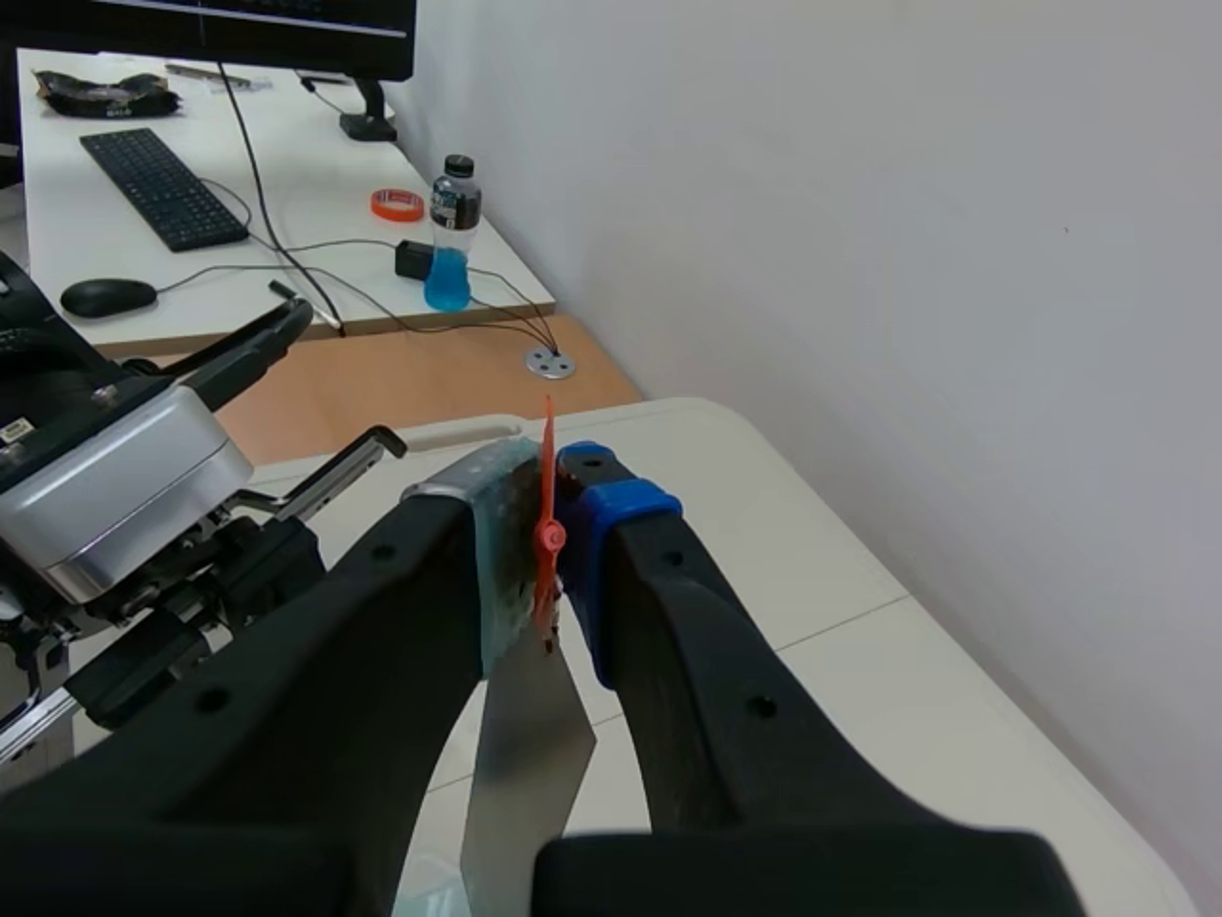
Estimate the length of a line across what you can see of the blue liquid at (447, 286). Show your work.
Real size ≈ 9.1 cm
Opposite edges: (447, 249), (447, 310)
Size in the image = 310 − 249 = 61 px
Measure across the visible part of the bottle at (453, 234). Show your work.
Real size ≈ 23.0 cm
Opposite edges: (448, 311), (459, 154)
Size in the image = √((459 − 448)² + (311 − 154)²) = 157 px
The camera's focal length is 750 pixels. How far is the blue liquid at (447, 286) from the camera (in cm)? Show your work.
Distance from the camera = focal length × real size / size in the image = 750 × 9.1 / 61 = 111.9 cm
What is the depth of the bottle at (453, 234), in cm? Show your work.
Distance from the camera = focal length × real size / size in the image = 750 × 23.0 / 157 = 109.9 cm
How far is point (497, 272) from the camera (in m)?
1.243
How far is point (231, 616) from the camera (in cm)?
21.3
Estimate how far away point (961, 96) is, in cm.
62.0
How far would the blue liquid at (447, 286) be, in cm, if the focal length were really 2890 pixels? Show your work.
Distance from the camera = focal length × real size / size in the image = 2890 × 9.1 / 61 = 431.1 cm
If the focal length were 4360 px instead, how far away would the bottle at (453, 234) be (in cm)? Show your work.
Distance from the camera = focal length × real size / size in the image = 4360 × 23.0 / 157 = 638.7 cm
